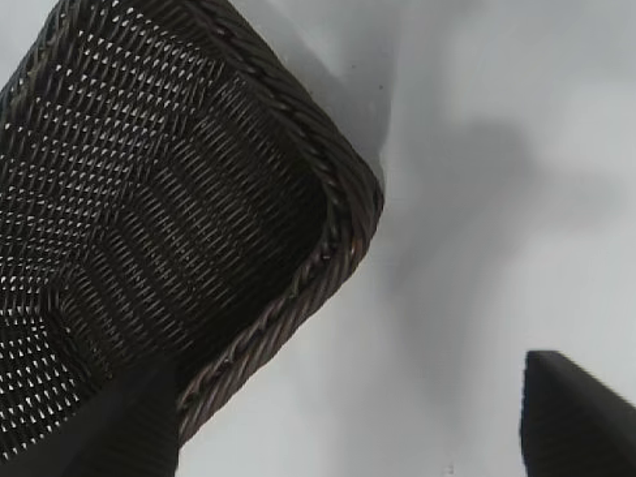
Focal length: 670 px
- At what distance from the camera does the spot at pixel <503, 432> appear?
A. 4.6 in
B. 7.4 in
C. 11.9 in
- C. 11.9 in
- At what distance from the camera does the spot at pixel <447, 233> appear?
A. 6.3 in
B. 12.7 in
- B. 12.7 in
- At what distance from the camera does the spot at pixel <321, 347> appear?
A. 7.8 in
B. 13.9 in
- B. 13.9 in
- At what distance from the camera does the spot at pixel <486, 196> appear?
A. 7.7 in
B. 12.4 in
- B. 12.4 in
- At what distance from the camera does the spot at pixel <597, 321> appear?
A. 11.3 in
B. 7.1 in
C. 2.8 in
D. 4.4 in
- A. 11.3 in
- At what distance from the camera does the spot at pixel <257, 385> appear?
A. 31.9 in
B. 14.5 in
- B. 14.5 in
